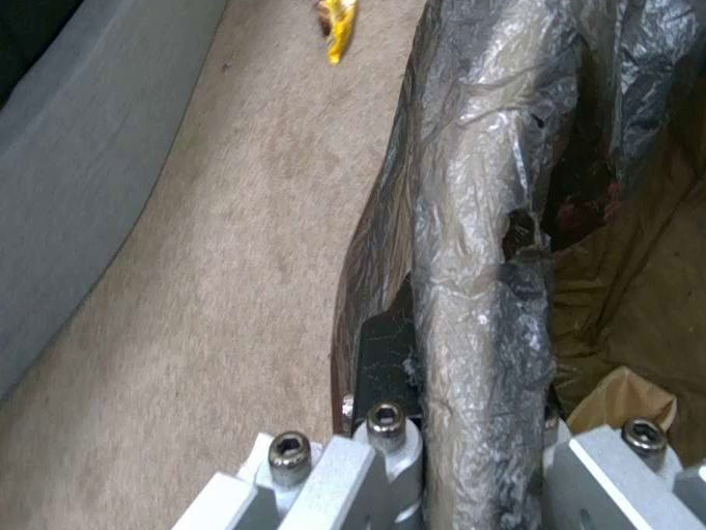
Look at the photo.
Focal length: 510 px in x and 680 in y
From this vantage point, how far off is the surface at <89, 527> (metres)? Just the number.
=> 0.511
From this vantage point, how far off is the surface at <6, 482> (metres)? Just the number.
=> 0.544
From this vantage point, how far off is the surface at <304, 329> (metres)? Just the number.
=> 0.584
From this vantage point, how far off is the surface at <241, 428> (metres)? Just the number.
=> 0.538
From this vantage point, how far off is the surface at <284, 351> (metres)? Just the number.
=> 0.574
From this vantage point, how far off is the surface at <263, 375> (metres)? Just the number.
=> 0.564
